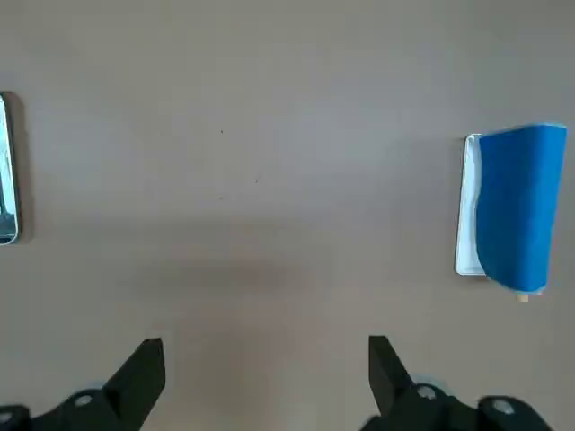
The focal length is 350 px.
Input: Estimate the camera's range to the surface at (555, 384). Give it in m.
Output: 0.623
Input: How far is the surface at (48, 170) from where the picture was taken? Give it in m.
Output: 0.600
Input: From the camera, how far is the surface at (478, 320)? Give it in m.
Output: 0.612
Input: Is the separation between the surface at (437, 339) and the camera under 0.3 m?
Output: no
